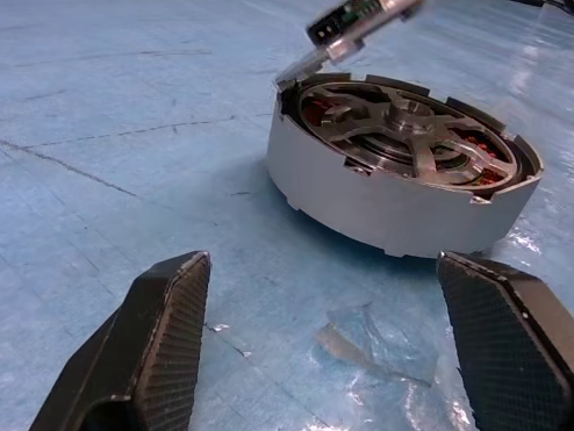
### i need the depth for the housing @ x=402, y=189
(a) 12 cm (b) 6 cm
(a)

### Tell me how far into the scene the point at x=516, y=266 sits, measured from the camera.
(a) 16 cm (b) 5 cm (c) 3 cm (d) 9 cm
(a)

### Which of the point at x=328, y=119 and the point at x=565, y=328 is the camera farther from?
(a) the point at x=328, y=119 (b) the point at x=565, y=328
(a)

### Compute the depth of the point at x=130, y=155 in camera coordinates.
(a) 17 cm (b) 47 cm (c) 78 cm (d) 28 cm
(a)

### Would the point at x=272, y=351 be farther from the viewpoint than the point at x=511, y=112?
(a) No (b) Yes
(a)

